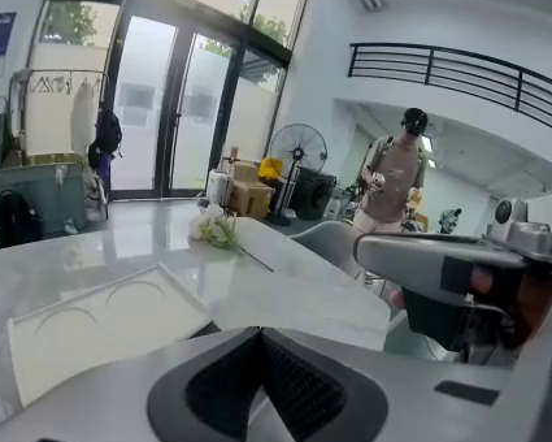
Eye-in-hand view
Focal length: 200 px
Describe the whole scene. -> A pale, shiny table with white flowers and a flat white tray on it stands in a bright room, with dark gripper jaws at the bottom edge. Behind it are glass double doors, a clothes rack, cardboard boxes and a large black fan. A person in a dark cap stands on the right, below a railed upper level.
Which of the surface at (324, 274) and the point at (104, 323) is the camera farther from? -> the surface at (324, 274)
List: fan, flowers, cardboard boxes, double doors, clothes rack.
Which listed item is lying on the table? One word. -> Flowers
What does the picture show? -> A gripper's view of a pale table with white flowers in a room with glass doors, a standing fan and a person in a dark cap.
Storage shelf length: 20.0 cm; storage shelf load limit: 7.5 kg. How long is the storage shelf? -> 20.0 cm
